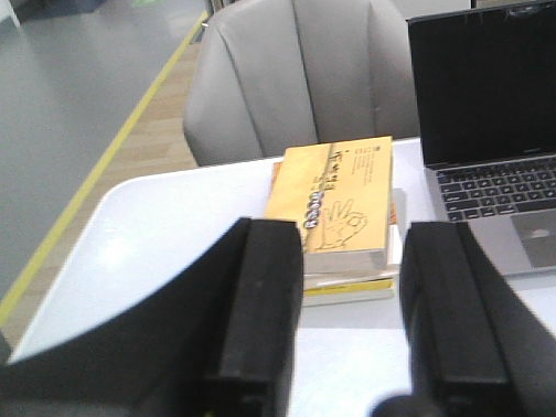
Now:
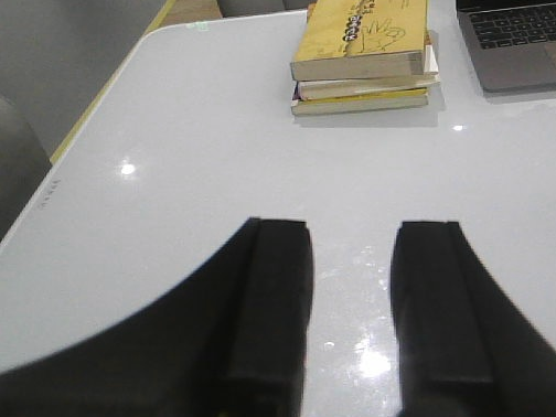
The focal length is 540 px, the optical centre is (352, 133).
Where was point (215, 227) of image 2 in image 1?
out of view
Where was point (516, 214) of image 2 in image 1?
out of view
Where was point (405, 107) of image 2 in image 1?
[370, 300]
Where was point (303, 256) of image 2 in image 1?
on the gripper
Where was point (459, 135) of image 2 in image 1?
hidden
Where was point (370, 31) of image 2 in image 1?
[331, 216]
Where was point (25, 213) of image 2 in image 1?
out of view
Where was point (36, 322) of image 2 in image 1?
out of view
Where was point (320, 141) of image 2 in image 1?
hidden
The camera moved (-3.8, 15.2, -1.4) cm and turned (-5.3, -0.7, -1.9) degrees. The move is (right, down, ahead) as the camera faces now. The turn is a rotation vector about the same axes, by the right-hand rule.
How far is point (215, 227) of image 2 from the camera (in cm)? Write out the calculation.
Match in image 1: out of view, so can't triangulate
Estimated depth ~ 48.4 cm
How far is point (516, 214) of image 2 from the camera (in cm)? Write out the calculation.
Match in image 1: out of view, so can't triangulate
Estimated depth ~ 45.2 cm
